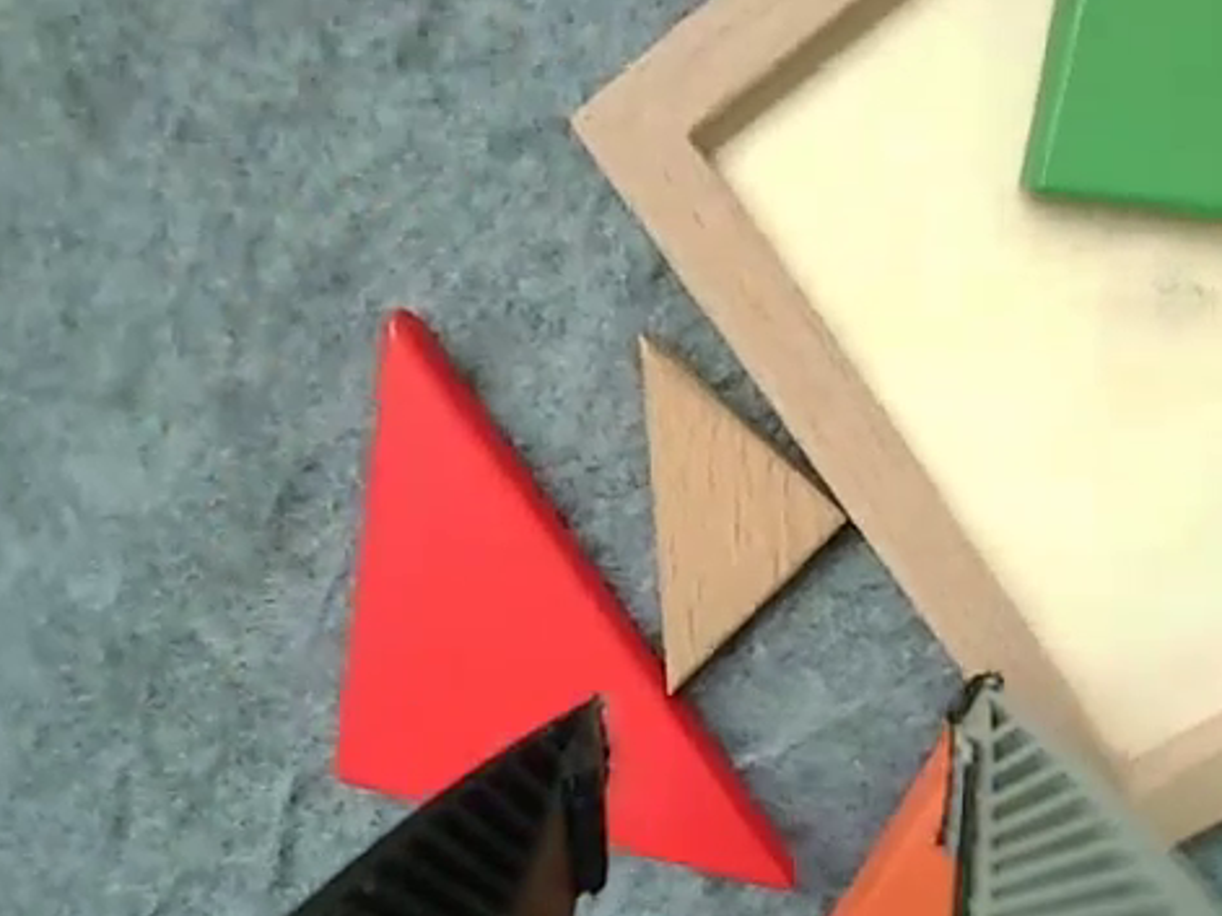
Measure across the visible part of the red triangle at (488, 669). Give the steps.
Physical span ≈ 4.8 cm
Edge pixels: (338, 773), (610, 587)
Apparent span = √((610 - 338)² + (773 - 587)²) = 330 px
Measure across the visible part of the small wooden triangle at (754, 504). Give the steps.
Physical span ≈ 2.3 cm
Edge pixels: (654, 513), (832, 498)
Apparent span = √((832 - 654)² + (513 - 498)²) = 179 px
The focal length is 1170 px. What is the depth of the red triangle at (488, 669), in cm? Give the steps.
Depth = focal length · physical span / apparent span = 1170 · 4.8 / 330 = 17.0 cm
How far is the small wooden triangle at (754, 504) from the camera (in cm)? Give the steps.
Depth = focal length · physical span / apparent span = 1170 · 2.3 / 179 = 15.0 cm
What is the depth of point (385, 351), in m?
0.146
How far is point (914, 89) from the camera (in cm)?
13.6
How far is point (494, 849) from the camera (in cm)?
10.6
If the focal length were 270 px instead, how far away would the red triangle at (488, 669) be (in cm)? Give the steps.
Depth = focal length · physical span / apparent span = 270 · 4.8 / 330 = 3.9 cm
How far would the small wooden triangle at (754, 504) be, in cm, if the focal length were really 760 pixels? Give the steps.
Depth = focal length · physical span / apparent span = 760 · 2.3 / 179 = 9.8 cm
